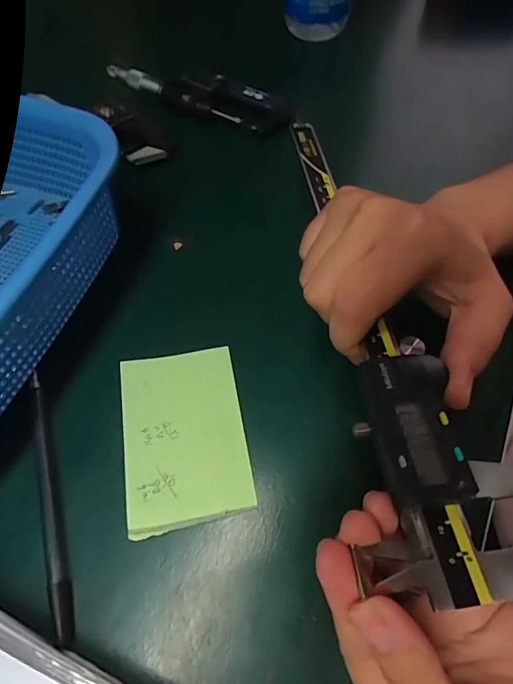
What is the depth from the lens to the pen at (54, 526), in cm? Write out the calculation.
Opposite edges: (35, 371), (66, 649)
Physical size across the view ~ 14.5 cm
Size in pixels = sqrt((66 - 35)**2 + (649 - 371)**2) = 280 px
Focal length ~ 410 px
Depth = focal length * physical size / size in pixels = 410 * 14.5 / 280 = 21.2 cm
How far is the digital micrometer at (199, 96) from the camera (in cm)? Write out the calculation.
Opposite edges: (110, 64), (290, 123)
Physical size across the view ~ 17.6 cm
Size in pixels = sqrt((290 - 110)**2 + (123 - 64)**2) = 189 px
Depth = focal length * physical size / size in pixels = 410 * 17.6 / 189 = 38.2 cm
